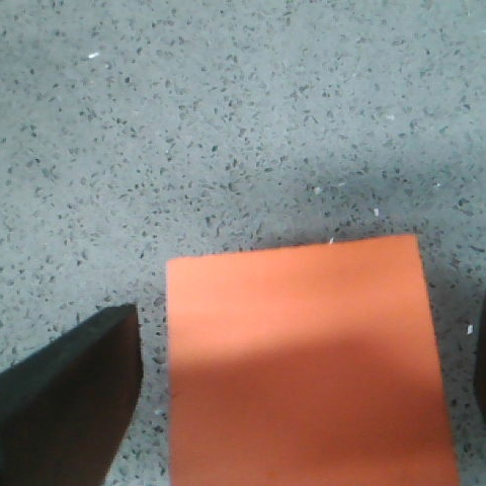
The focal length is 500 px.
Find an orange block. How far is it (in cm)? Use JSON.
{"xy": [307, 382], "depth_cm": 10.8}
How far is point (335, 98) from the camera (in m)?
0.198
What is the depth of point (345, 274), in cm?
11.6
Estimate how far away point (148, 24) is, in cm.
20.7
